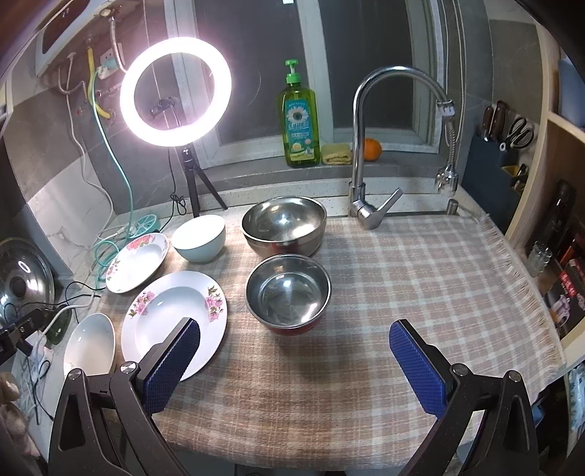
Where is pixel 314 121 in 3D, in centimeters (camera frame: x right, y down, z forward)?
(5.1, -31.5, 46.9)

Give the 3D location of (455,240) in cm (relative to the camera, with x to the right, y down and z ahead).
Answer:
(33.1, -2.7, 37.6)

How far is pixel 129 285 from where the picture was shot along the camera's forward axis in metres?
0.391

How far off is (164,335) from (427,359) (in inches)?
14.04

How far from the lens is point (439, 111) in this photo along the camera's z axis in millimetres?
272

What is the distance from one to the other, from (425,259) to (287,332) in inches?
10.80

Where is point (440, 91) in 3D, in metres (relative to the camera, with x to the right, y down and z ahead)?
(0.246, -0.270, 0.242)

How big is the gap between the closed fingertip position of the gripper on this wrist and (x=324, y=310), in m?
0.138

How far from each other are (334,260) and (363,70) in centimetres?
55.2

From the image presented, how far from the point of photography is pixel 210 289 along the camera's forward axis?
334 millimetres

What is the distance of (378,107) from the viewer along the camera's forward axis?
561mm

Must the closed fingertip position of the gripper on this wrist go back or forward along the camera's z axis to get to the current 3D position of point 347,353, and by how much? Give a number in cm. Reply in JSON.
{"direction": "forward", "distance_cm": 13.5}

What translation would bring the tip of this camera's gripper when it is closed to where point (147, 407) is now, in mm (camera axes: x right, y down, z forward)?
(-51, 17, -77)

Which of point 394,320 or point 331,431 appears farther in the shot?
point 394,320

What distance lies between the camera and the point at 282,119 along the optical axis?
1.523 feet

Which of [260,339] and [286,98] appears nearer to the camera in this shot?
[260,339]

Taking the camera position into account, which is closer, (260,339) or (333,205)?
(260,339)

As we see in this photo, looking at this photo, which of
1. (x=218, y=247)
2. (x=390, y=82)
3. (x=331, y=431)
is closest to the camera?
(x=331, y=431)

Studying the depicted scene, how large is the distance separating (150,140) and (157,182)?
0.197 m

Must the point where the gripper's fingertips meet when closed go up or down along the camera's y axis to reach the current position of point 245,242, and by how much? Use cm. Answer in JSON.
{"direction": "up", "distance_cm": 5.8}

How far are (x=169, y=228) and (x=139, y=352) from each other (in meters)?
0.414

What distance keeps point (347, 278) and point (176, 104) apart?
545 mm

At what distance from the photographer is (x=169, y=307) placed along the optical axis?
1.117 ft

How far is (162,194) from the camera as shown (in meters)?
0.595

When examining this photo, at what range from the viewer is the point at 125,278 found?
406mm

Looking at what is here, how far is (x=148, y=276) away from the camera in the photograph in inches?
14.26

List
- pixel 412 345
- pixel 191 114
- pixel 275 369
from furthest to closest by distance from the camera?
1. pixel 191 114
2. pixel 275 369
3. pixel 412 345
